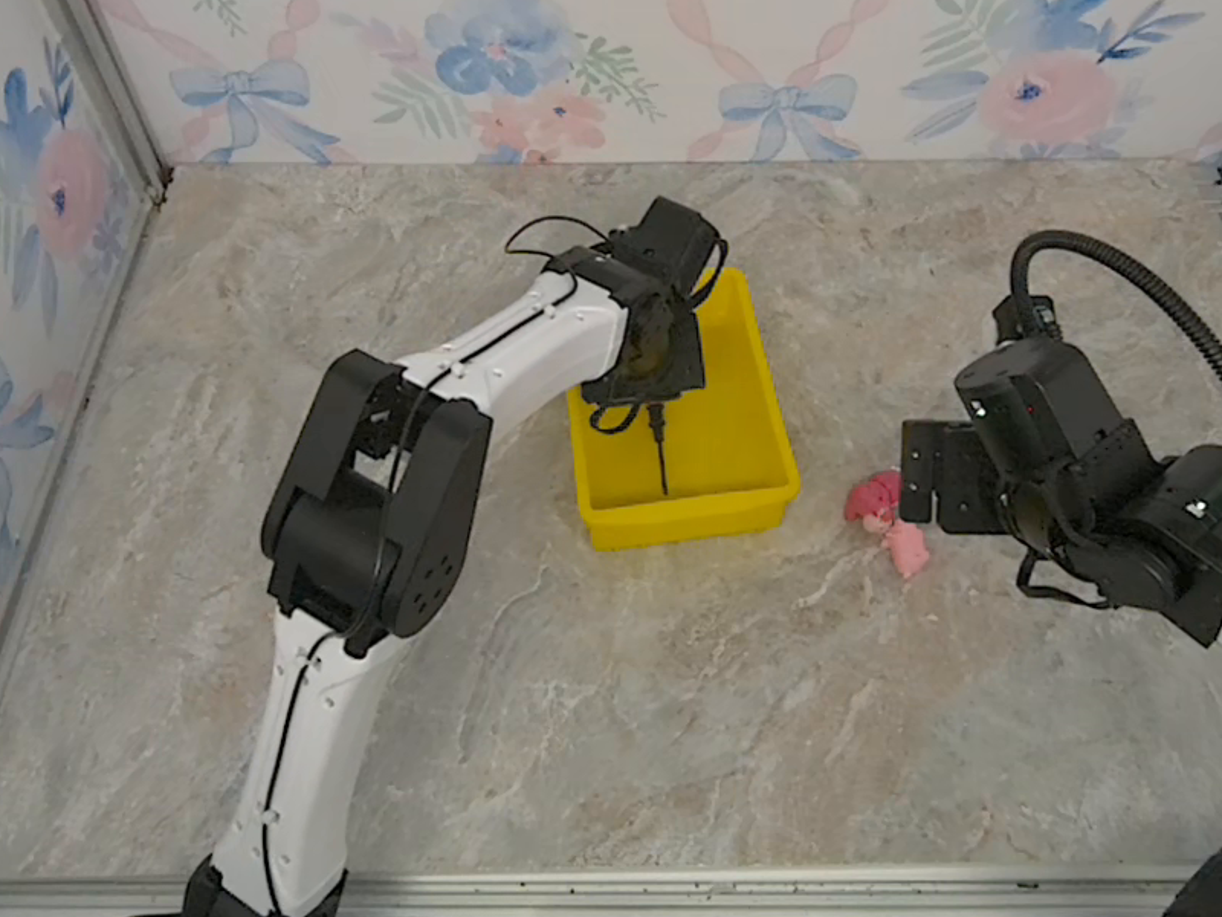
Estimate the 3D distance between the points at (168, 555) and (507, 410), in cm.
48.3
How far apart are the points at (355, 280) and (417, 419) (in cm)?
59.4
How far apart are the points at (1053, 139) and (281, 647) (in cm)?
96.6
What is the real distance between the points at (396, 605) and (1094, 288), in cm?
82.1
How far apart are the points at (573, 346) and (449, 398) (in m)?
0.120
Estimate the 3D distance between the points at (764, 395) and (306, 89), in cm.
58.3
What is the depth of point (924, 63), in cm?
115.7
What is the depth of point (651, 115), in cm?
121.0
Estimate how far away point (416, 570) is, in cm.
56.7
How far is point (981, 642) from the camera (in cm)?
90.6
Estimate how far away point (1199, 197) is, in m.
1.206
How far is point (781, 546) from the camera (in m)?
0.959
